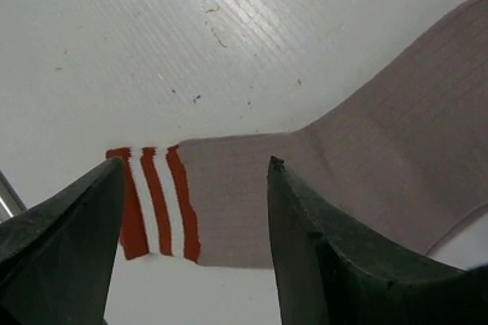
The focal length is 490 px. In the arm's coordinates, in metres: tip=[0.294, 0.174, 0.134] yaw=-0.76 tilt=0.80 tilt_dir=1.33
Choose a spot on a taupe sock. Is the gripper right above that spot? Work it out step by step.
Taupe sock: pixel (482, 108)
Where the gripper would land: (310, 104)
Gap right in the image ~ 0.079 m
Gap up in the image ~ 0.006 m
Image right, in the arm's axes = (cos(yaw), sin(yaw)) = (cos(-0.76), sin(-0.76)) = (0.725, -0.689)
Image up, in the arm's axes = (-sin(yaw), cos(yaw)) = (0.689, 0.725)
Move = gap right * image right + gap up * image up = 0.079 * (0.725, -0.689) + 0.006 * (0.689, 0.725) = (0.061, -0.050) m
Goal = tip + move = (0.294, 0.174) + (0.061, -0.050) = (0.355, 0.124) m
Length of the move = sqrt(0.061**2 + (-0.050)**2) = 0.079 m
Lined up (within 0.02 m)? 0.079 >= 0.02, so no
